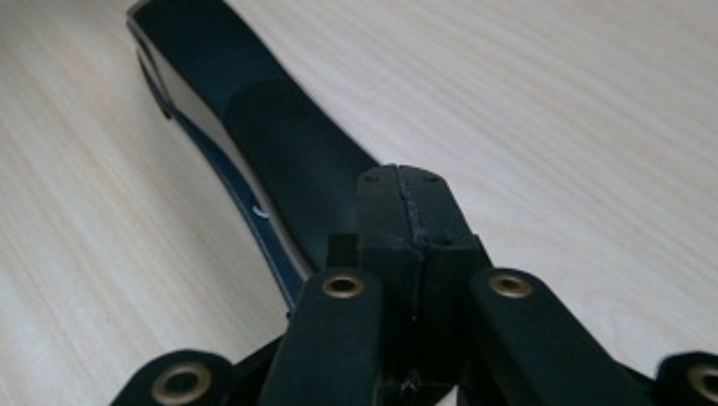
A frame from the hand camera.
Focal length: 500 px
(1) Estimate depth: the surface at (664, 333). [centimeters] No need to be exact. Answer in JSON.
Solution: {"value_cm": 21}
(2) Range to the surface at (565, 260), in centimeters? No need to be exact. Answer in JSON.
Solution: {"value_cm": 23}
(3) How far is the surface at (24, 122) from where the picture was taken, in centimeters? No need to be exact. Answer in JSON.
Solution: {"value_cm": 27}
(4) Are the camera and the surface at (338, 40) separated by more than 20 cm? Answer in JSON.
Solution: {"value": true}
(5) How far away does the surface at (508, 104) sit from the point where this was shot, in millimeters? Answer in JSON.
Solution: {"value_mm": 271}
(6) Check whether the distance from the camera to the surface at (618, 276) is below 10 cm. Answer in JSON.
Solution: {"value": false}
